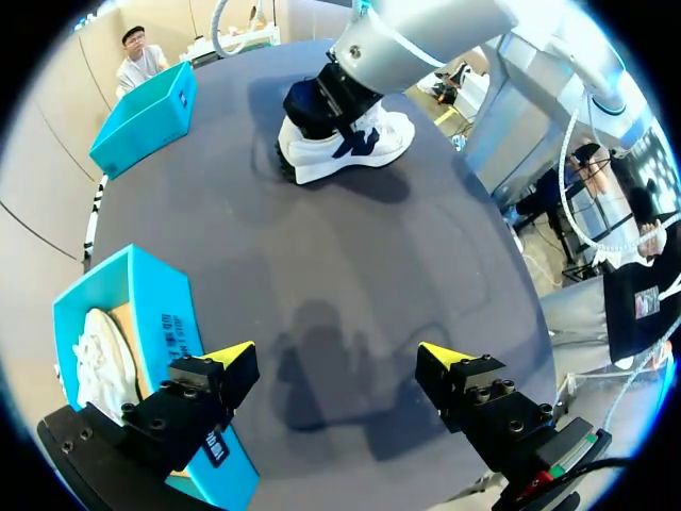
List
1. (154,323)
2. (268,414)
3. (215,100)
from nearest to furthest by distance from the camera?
(154,323) → (268,414) → (215,100)

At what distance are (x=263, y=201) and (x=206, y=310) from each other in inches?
8.19

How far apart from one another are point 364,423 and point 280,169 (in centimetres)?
46.1

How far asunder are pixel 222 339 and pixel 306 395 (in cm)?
15.0

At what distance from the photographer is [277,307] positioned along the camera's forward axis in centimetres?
31.8

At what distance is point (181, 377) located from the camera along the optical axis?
61 mm

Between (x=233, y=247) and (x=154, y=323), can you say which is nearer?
(x=154, y=323)

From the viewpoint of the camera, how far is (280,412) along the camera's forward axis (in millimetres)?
266

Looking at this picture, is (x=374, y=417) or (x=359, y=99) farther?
(x=374, y=417)

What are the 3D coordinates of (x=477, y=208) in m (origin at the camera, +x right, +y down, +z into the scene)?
(0.298, -0.113, 0.408)

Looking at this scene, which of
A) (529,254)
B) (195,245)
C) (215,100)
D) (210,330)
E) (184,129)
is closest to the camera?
(210,330)

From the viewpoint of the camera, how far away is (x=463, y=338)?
0.32m

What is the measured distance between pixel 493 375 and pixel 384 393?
0.27 metres

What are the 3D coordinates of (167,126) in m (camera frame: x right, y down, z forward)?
(-0.436, -0.344, 0.371)

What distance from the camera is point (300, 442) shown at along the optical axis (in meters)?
0.25

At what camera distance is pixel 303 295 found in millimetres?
327

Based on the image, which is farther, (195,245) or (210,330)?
(195,245)

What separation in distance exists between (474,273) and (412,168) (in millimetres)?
243

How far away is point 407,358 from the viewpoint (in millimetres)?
306

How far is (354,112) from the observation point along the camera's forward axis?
247mm

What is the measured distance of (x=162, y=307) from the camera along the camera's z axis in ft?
0.72

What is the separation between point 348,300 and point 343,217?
0.14 meters

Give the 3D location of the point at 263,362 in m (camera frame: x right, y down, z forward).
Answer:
(-0.108, 0.147, 0.289)
